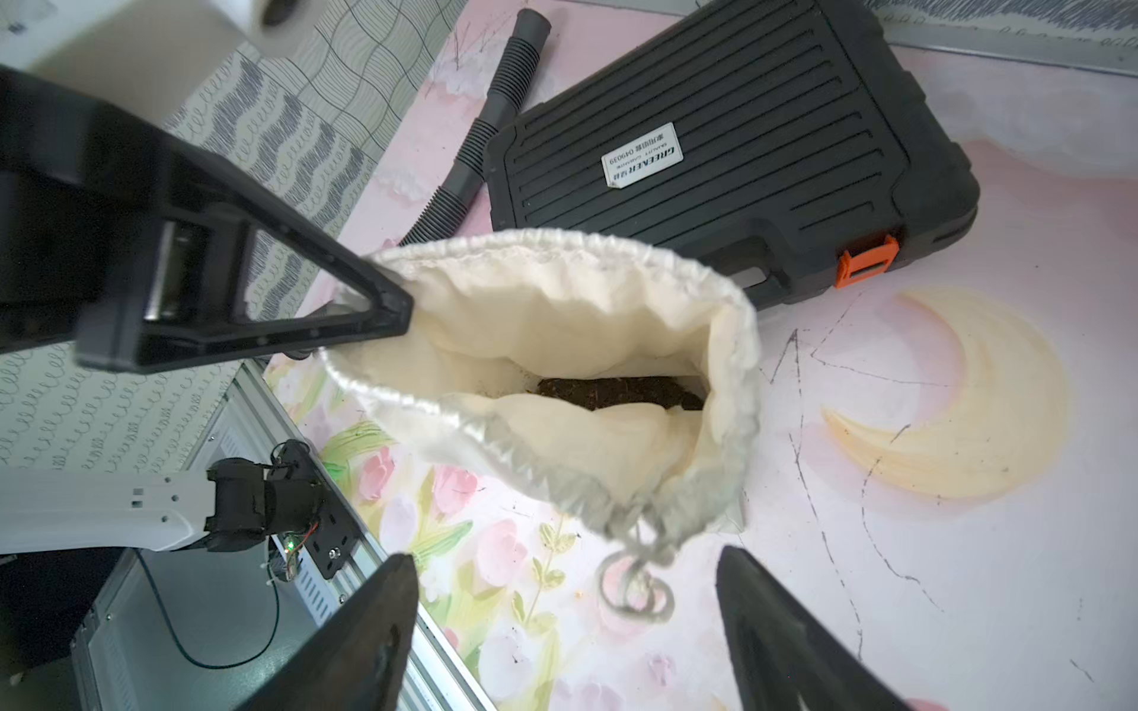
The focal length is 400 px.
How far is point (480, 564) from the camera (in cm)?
43.2
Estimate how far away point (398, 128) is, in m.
0.661
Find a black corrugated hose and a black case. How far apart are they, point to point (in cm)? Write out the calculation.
Black corrugated hose: at (448, 205), depth ≈ 51.8 cm
Black case: at (824, 169), depth ≈ 29.9 cm
Difference across the image ≈ 34.9 cm
Depth difference = 51.8 - 29.9 = 21.9 cm
Straight-line distance = sqrt(difference across the image^2 + depth difference^2) = sqrt(34.9^2 + 21.9^2) = 41.2 cm
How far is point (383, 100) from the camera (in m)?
0.682
